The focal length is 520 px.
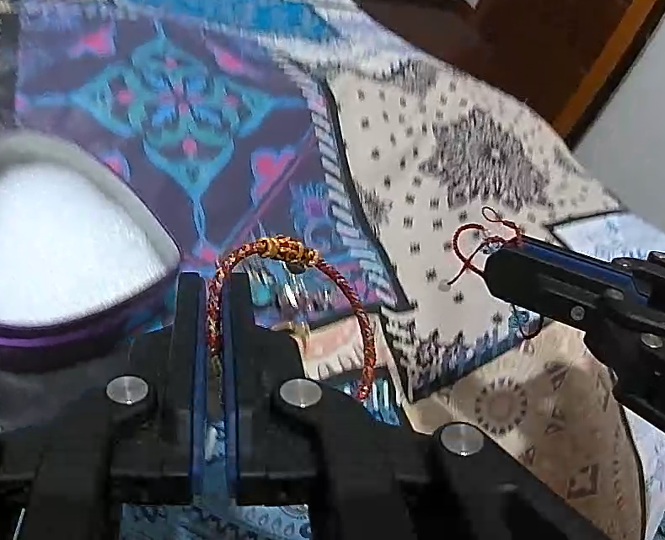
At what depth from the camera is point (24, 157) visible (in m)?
0.193

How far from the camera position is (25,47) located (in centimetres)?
23.4

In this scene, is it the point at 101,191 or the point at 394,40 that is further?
the point at 394,40

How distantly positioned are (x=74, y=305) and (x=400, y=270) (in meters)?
0.187

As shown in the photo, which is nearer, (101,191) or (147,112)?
(101,191)

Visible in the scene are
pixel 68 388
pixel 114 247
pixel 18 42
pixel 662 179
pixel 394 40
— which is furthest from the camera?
pixel 662 179

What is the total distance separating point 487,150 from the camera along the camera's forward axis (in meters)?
0.344

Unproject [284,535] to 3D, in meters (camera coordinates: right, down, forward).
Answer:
(-0.012, 0.101, 0.177)

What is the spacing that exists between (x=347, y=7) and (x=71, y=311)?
577mm

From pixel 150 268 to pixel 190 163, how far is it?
0.083 metres

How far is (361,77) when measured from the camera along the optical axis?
0.368 meters

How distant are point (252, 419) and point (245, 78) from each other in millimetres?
274

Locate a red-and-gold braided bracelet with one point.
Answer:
(283,291)

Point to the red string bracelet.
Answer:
(481,240)

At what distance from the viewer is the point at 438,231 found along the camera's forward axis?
1.053 feet

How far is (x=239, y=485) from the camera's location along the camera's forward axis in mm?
75

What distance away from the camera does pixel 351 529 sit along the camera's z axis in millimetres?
62

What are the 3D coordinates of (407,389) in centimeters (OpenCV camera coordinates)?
(3.9, 6.1, 25.7)

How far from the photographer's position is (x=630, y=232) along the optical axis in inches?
13.00

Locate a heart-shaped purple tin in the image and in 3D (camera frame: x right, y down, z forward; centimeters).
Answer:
(45, 249), at (-11.2, -0.5, 18.3)
